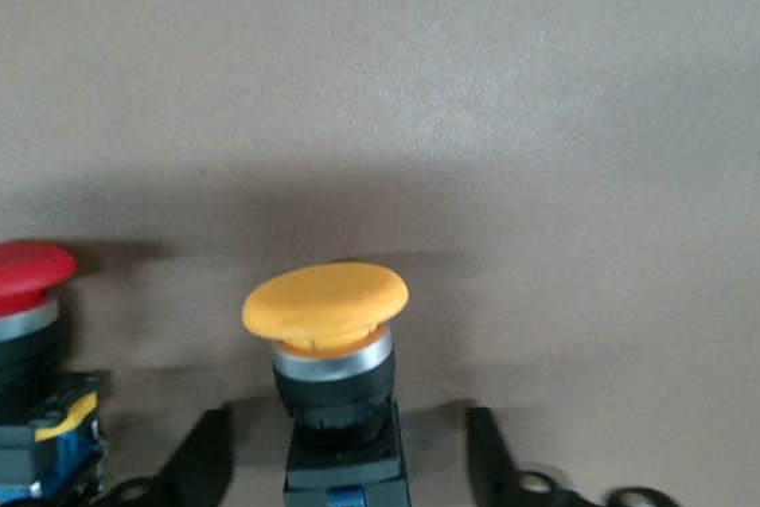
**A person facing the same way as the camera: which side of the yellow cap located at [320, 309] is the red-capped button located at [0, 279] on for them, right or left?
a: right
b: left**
b: left

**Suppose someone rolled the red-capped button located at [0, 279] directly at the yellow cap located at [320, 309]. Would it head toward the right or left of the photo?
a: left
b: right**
b: right

